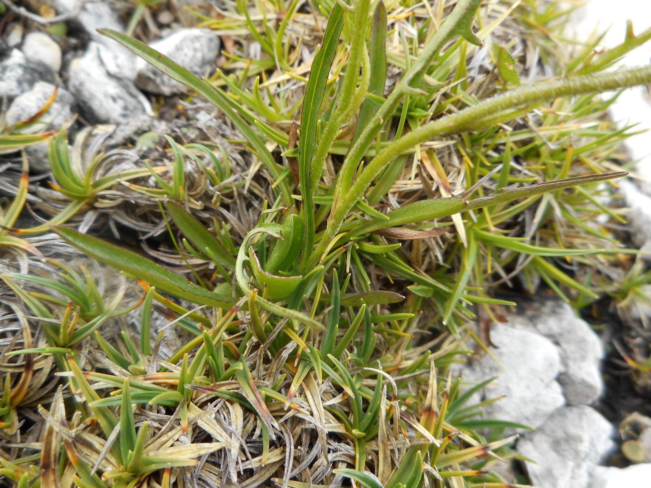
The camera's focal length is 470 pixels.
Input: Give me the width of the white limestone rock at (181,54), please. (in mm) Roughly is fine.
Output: 18 mm
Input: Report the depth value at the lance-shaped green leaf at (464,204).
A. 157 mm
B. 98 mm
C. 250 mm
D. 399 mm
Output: B.
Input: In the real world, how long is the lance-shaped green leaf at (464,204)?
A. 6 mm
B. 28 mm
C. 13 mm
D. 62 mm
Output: D.
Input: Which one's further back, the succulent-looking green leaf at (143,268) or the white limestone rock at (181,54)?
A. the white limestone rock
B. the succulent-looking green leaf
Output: A.
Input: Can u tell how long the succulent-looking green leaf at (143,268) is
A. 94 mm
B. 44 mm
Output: B.
